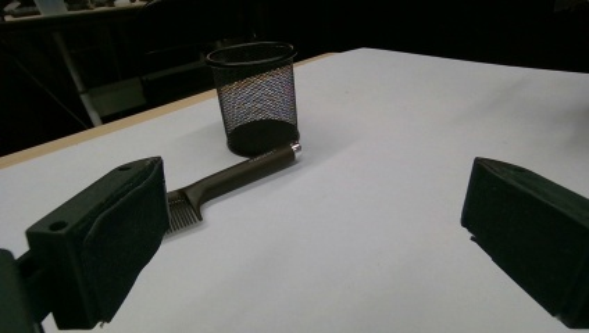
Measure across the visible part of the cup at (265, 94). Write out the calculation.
Actual size ≈ 7.5 cm
Edges: (220, 106), (293, 88)
Size in pixels = √((293 − 220)² + (106 − 88)²) = 75 px
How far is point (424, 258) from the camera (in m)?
0.20
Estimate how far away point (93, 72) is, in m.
1.69
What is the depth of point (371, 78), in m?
0.51
